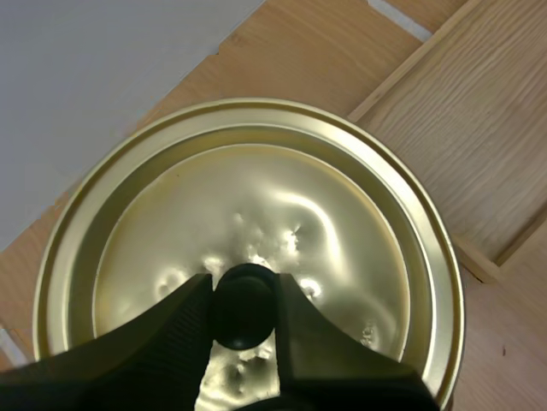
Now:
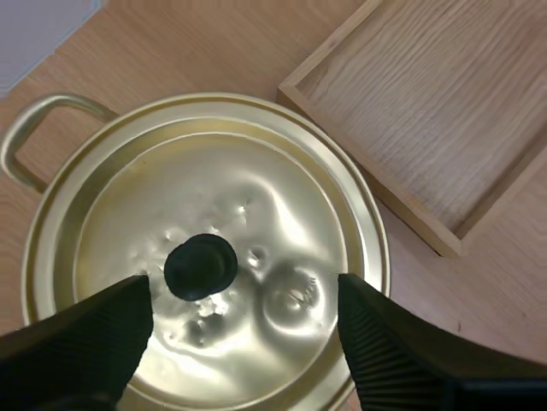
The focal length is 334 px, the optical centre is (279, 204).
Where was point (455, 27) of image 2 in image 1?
[489, 76]
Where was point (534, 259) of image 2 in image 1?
out of view
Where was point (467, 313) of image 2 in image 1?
[511, 339]
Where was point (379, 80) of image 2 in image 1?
[420, 125]
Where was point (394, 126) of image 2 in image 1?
[434, 164]
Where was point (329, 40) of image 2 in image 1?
[374, 94]
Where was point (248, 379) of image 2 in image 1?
hidden
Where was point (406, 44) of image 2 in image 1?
[444, 93]
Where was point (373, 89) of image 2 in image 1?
[415, 133]
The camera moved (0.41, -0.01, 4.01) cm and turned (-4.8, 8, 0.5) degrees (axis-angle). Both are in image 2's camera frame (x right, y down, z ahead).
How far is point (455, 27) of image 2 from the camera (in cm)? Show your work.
Match in image 1: (489, 76)
Lens distortion: small
With the camera's turn undone = (489, 76) rotated by (4.8, -8, -0.5) degrees = (434, 52)
Parallax in y = 52 - 27 = 25 px
Pixels from centre = 52 - 204 = -152 px
Depth = (focal length · move down - pixels from centre · move ahead) / parallax = (334 · (-0.01) - (-152) · 4.01) / 25 = (-3.34 - (-609.52)) / 25 = 606.18 / 25 = 24.2 cm
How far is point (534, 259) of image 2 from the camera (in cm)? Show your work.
Match in image 1: out of view, so can't triangulate
Depth by eye ≈ 22.8 cm
